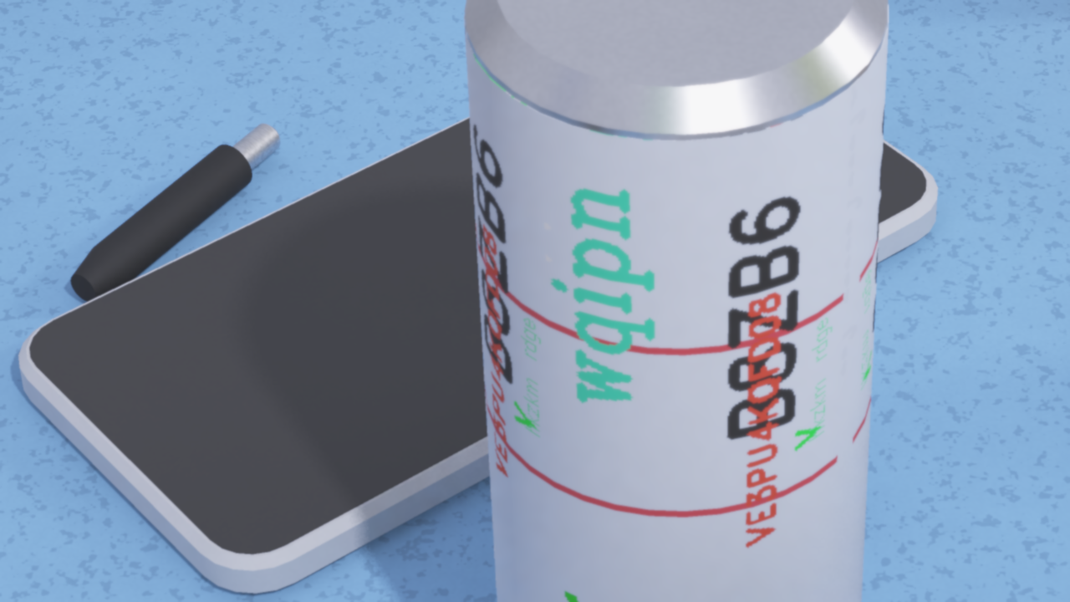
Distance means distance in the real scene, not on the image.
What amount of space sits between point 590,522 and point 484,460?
95 mm

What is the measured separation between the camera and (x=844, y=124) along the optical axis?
39.9 cm

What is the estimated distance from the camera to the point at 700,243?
39.9 centimetres

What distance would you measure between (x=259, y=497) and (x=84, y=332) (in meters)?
0.052

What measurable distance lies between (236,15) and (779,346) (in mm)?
245

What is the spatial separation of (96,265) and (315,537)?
8.0cm

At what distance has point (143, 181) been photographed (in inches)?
23.44

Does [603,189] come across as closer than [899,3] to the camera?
Yes

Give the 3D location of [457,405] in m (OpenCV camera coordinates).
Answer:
(-0.013, 0.017, 0.534)

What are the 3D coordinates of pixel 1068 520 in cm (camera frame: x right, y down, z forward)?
(8.5, 3.5, 52.1)

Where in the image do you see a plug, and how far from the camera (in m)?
(172,214), 0.575 m

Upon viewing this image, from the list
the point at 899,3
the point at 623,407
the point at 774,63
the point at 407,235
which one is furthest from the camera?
the point at 899,3

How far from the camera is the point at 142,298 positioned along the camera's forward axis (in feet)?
1.828

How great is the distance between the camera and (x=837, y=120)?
39.7cm

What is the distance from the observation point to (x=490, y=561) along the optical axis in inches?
20.40

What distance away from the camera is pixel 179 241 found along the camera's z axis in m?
0.579

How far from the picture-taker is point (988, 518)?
52.2cm

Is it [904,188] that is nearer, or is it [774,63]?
[774,63]
